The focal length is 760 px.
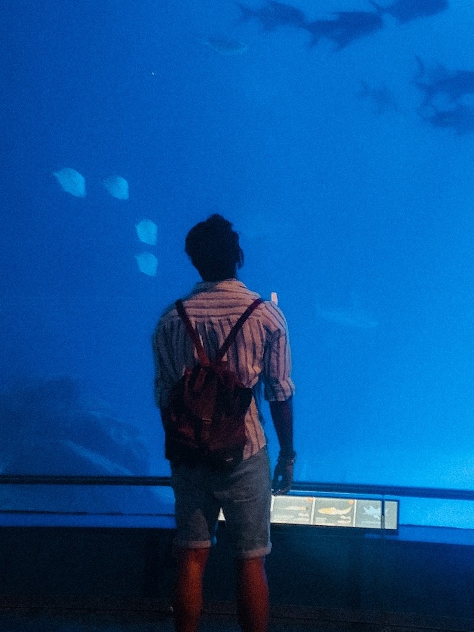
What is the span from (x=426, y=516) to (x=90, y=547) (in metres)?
36.2

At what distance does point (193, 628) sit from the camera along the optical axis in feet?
8.18

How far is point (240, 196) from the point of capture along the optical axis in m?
58.0

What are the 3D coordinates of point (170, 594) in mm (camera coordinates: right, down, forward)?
(-298, 1245, 3488)

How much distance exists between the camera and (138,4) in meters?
60.9

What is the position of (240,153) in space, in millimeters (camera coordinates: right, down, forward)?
(315, -12961, 60380)

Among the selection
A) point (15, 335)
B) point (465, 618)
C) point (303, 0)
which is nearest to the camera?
point (465, 618)

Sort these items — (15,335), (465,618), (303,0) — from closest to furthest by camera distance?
(465,618) < (15,335) < (303,0)

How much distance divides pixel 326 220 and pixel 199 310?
193 ft

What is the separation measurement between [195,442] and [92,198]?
46862mm

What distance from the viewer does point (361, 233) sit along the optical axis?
2446 inches

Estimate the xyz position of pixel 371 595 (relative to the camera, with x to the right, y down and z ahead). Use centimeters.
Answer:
(59, 121, 337)

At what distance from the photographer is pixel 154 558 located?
11.6 feet

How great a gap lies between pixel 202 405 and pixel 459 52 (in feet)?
190

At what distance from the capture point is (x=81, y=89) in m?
53.9

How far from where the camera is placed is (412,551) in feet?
11.0

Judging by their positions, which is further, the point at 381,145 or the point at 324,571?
the point at 381,145

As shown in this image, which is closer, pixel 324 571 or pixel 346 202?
pixel 324 571

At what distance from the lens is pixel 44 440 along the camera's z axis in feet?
43.3

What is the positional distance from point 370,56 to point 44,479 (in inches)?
2154

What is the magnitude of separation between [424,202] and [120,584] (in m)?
59.0

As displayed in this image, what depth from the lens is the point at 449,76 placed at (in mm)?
9532

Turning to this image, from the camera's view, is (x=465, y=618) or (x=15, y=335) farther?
(x=15, y=335)
